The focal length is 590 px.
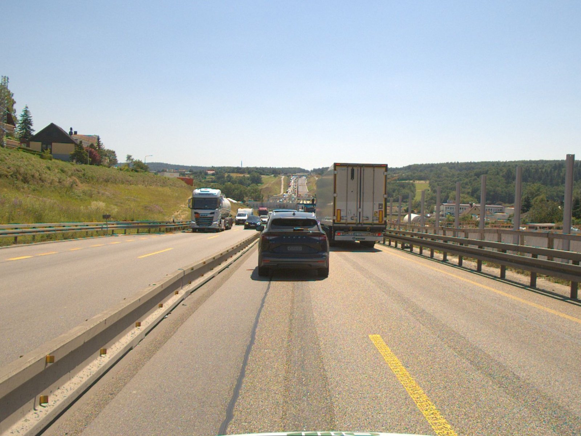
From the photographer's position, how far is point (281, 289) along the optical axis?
1246 cm

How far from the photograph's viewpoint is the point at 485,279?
1519 cm

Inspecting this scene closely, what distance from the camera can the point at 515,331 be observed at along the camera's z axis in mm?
8044

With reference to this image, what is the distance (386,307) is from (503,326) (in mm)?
2131

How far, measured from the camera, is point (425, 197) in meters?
47.1

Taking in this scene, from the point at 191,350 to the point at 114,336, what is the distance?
0.94 meters

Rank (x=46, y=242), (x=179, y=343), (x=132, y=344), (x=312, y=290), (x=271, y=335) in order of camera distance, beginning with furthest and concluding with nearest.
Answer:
(x=46, y=242) → (x=312, y=290) → (x=271, y=335) → (x=179, y=343) → (x=132, y=344)

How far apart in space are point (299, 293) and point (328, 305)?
66.3 inches

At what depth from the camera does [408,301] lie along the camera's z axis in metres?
10.8

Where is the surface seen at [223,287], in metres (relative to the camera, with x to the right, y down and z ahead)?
(-1.44, 1.42, 12.66)

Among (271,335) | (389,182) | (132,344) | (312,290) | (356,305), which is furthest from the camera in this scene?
(389,182)

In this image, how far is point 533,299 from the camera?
11383 millimetres

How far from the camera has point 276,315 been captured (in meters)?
9.00

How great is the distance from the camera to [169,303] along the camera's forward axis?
9.37 metres

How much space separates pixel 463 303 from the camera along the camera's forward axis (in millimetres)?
10715

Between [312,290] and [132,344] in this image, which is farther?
[312,290]

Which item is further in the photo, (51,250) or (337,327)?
(51,250)

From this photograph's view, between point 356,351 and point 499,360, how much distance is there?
5.15 ft

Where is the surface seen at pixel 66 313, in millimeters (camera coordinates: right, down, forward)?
(-3482, 1419, 9197)

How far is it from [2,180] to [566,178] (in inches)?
2690

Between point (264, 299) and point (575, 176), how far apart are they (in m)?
16.1

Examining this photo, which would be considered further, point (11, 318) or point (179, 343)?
point (11, 318)

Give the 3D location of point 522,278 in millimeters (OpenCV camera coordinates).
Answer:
(6203, 1544, 15564)
